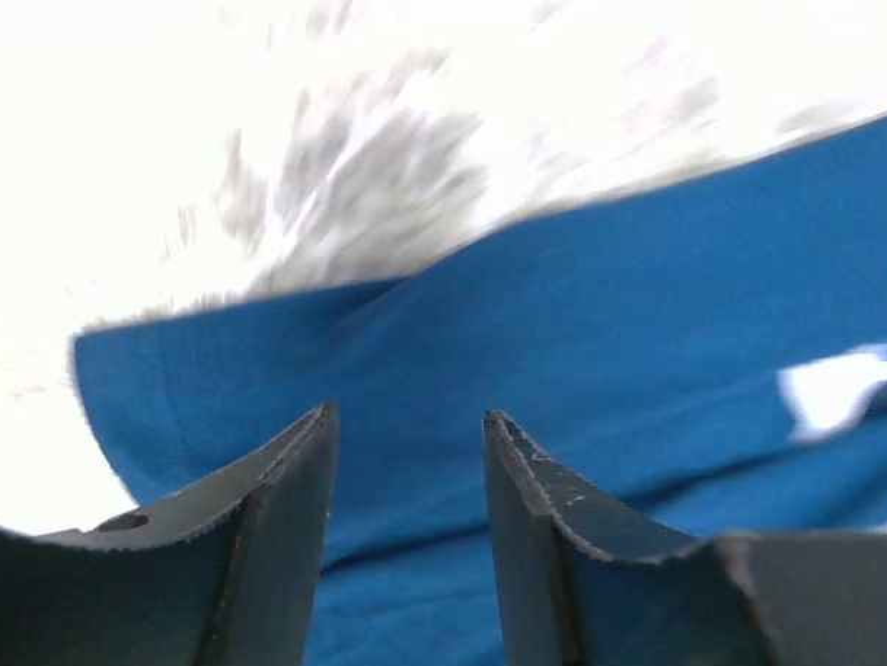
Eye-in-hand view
**How far from the tips of my gripper is the blue fabric located at column 632, row 327? Roughly is fine.**
About 12 cm straight-line.

